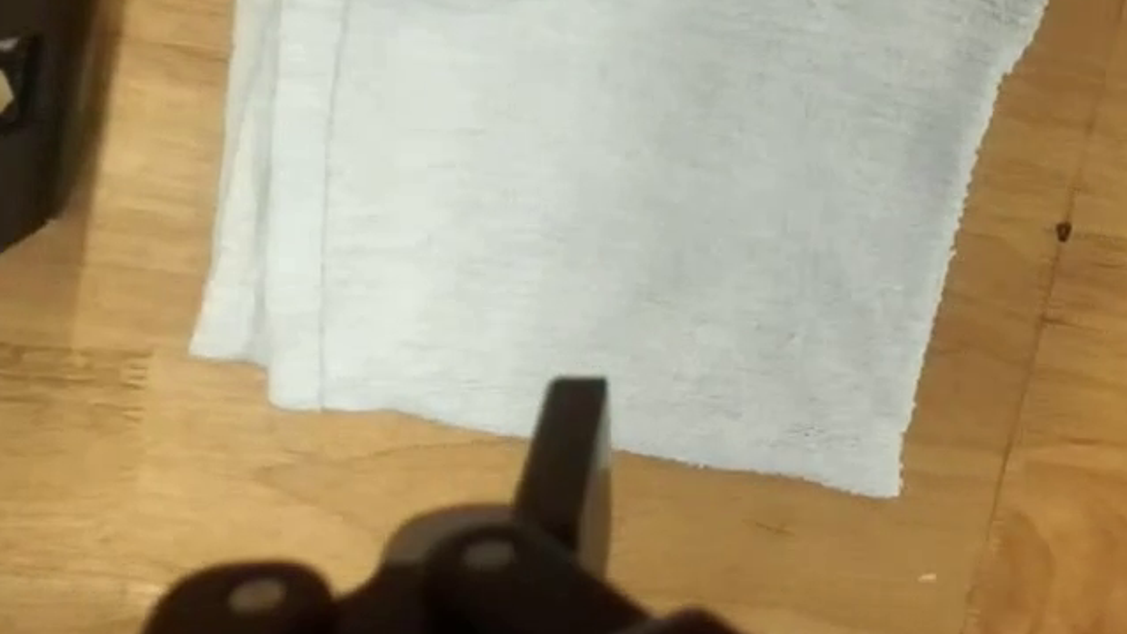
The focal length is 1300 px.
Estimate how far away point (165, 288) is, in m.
0.38
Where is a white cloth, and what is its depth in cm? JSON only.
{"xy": [635, 23], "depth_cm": 36.7}
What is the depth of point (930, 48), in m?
0.37
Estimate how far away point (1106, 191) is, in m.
0.40
